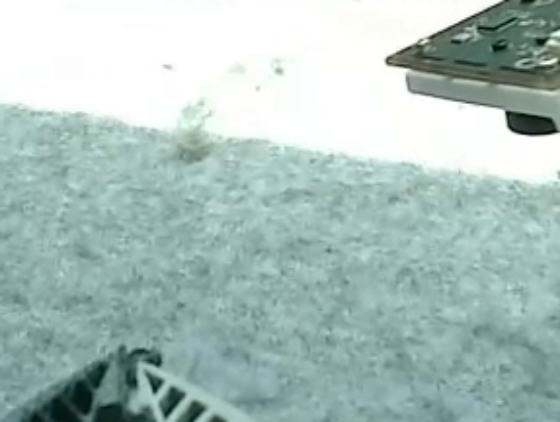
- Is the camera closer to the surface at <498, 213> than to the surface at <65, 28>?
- yes
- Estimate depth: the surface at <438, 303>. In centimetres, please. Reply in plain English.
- The surface at <438, 303> sits 25.9 cm from the camera.
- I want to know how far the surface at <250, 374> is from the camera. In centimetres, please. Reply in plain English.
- The depth at the surface at <250, 374> is 24.0 cm.
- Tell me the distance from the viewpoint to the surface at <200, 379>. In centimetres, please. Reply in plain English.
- Relative to the camera, the surface at <200, 379> sits at a depth of 23.8 cm.
